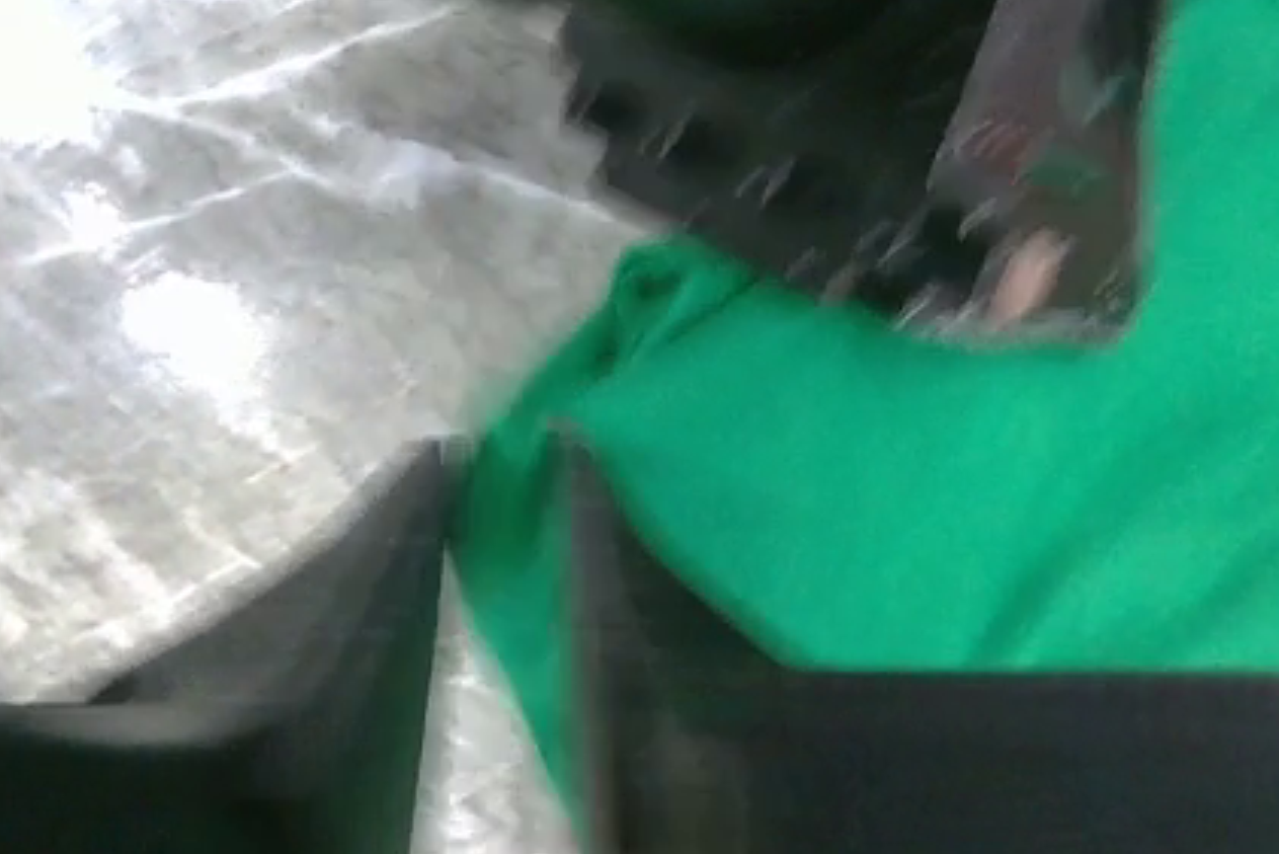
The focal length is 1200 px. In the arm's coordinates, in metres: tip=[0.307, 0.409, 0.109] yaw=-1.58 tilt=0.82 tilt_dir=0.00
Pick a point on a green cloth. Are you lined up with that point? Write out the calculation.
Green cloth: pixel (1256, 484)
Going straight down, the gripper lands at: (531, 392)
Error right in the image ≈ 0.134 m
Error up in the image ≈ -0.016 m
Image right, in the arm's axes = (cos(yaw), sin(yaw)) = (cos(-1.58), sin(-1.58)) = (-0.009, -1.000)
Image up, in the arm's axes = (-sin(yaw), cos(yaw)) = (1.000, -0.009)
Move = error right × image right + error up × image up = 0.134 × (-0.009, -1.000) + (-0.016) × (1.000, -0.009) = (-0.017, -0.134) m
Goal = tip + move = (0.307, 0.409) + (-0.017, -0.134) = (0.290, 0.275) m
Length of the move = √((-0.017)² + (-0.134)²) = 0.135 m
Lined up (within 0.02 m)? 0.135 ≥ 0.02, so no
